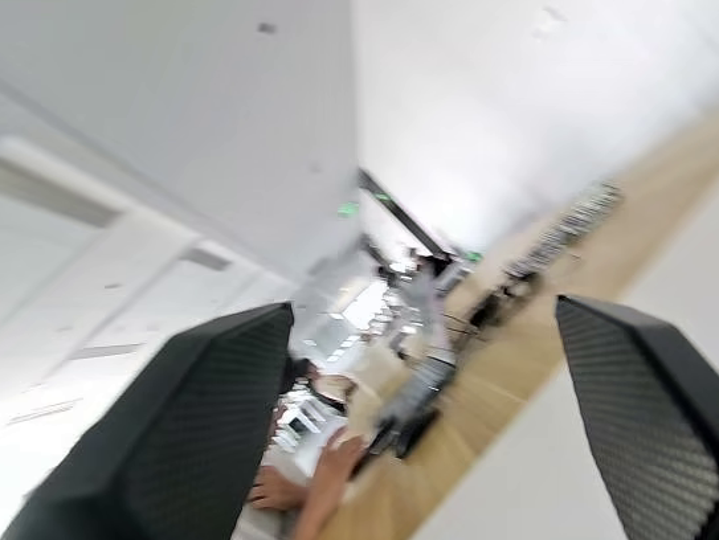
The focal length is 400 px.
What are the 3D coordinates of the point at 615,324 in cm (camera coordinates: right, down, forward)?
(4.6, 1.0, 6.8)

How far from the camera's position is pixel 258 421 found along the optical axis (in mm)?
83

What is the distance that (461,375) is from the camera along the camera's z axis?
73.4cm

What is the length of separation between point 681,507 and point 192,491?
0.07 m

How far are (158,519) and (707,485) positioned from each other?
0.07 m

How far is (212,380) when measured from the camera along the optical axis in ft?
0.23

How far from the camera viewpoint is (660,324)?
66 mm

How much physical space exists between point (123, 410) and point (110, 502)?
1.4cm

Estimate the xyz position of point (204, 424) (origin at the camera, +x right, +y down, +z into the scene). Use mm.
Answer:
(-25, 25, 66)

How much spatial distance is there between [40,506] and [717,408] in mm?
86

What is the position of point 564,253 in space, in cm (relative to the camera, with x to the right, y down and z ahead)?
(43.2, -3.5, 81.4)

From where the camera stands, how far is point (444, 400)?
706mm

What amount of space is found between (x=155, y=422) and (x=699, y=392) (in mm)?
77

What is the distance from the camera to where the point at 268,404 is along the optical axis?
8.7 centimetres

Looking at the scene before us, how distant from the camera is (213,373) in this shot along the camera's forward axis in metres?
0.07

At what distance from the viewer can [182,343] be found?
0.234ft

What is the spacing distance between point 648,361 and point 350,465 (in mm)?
825

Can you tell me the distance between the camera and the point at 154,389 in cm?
6.2
